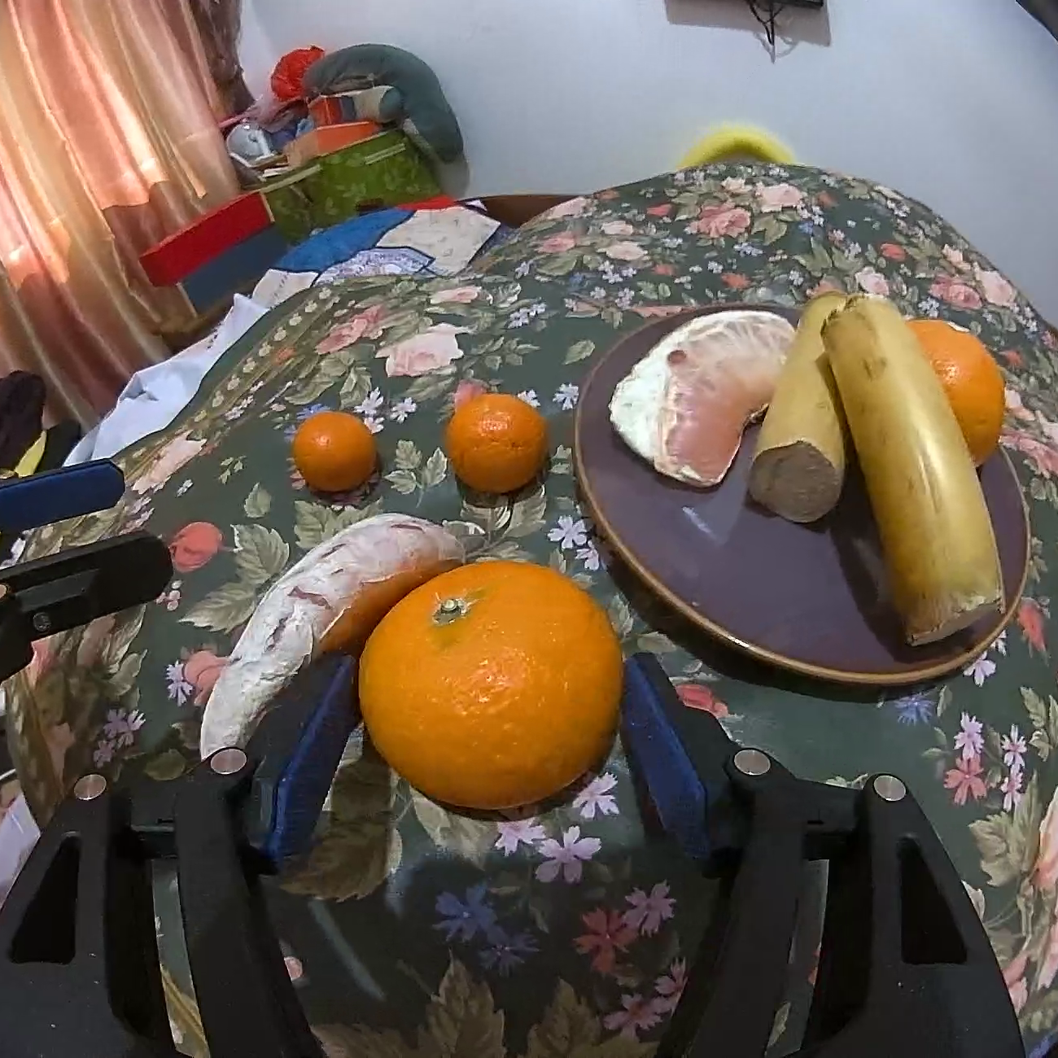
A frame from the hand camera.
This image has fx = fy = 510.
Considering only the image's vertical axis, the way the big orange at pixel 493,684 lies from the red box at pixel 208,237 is down.
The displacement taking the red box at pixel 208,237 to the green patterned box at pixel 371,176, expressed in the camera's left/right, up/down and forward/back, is 224 millimeters to the right, 462 millimeters up and 408 millimeters forward.
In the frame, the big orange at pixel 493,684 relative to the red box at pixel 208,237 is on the right.
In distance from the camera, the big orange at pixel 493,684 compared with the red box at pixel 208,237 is closer.
